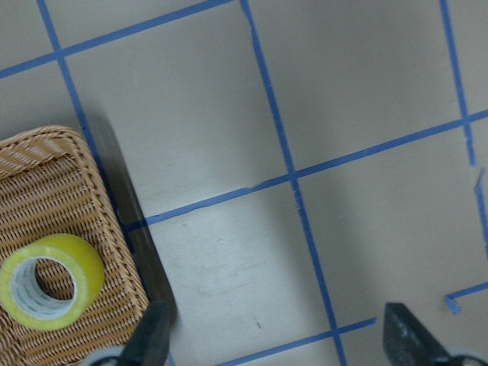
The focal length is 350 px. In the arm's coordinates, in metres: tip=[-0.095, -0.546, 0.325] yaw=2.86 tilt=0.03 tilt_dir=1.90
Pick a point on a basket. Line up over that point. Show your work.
Basket: pixel (53, 194)
Where the gripper would land: (251, 195)
Gap right in the image ~ -0.262 m
Gap up in the image ~ 0.005 m
Image right, in the arm's axes = (cos(yaw), sin(yaw)) = (cos(2.86), sin(2.86)) = (-0.961, 0.278)
Image up, in the arm's axes = (-sin(yaw), cos(yaw)) = (-0.278, -0.961)
Move = gap right * image right + gap up * image up = -0.262 * (-0.961, 0.278) + 0.005 * (-0.278, -0.961) = (0.250, -0.078) m
Target = tip + move = (-0.095, -0.546) + (0.250, -0.078) = (0.155, -0.624) m
Distance to move = sqrt(0.250**2 + (-0.078)**2) = 0.262 m
Lined up to begin with (within 0.02 m)? 0.262 >= 0.02, so no
